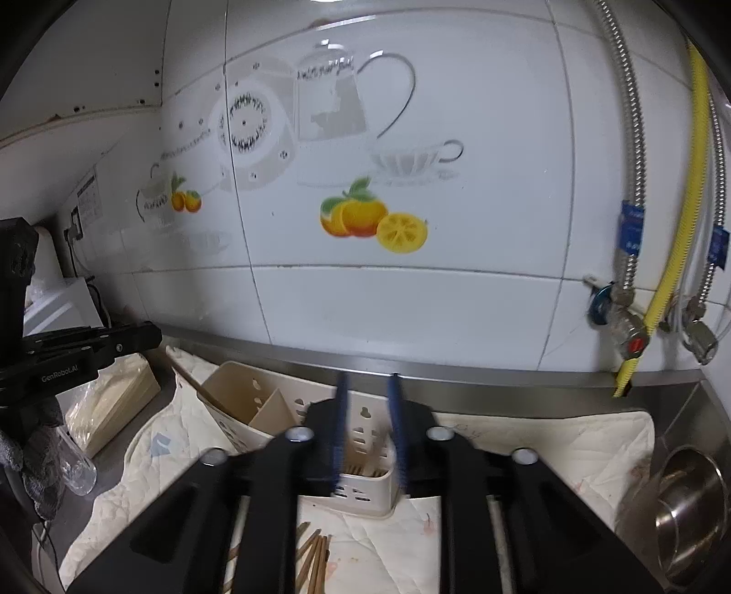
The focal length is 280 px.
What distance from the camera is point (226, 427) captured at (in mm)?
233

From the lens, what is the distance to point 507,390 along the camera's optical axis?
0.26 metres

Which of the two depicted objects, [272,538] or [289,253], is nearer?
[272,538]

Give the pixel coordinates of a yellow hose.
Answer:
[685,229]

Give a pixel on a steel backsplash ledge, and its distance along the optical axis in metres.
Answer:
(457, 379), 0.274 metres

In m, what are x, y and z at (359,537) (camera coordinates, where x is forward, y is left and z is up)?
(0.223, 0.005, -0.235)

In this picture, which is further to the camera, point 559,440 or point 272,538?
point 559,440

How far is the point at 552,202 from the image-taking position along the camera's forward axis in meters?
0.19

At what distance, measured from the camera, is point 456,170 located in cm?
20.1

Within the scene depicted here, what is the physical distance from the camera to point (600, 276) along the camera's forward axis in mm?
197

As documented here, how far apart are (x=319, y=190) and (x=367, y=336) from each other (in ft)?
0.53

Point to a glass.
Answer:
(80, 475)

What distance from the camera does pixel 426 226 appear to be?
0.762 feet

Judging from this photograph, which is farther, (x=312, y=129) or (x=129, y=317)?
(x=129, y=317)

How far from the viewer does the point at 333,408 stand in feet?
0.31

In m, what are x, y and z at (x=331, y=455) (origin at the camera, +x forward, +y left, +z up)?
(0.074, 0.010, -0.042)

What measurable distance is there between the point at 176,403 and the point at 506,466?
0.50 meters

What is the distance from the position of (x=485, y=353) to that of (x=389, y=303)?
0.379ft

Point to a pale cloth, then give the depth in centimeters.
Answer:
[548,453], 25.3 centimeters

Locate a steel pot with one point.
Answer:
(685,498)

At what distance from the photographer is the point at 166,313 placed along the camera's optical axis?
0.41 m

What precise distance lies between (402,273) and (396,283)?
0.01m

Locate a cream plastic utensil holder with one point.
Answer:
(274, 407)
